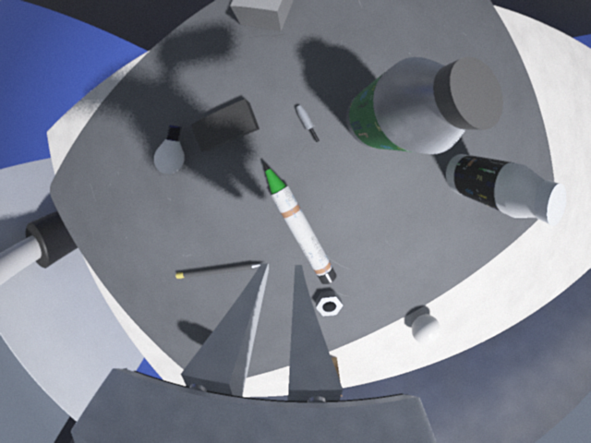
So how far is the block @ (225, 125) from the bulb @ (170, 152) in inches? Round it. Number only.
2
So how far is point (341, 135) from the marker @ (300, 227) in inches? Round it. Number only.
4
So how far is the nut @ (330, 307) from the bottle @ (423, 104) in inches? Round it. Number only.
9
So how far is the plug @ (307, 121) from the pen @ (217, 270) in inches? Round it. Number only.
7
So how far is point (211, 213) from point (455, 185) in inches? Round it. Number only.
10
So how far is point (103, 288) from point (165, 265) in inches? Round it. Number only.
6
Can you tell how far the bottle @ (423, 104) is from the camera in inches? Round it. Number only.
3
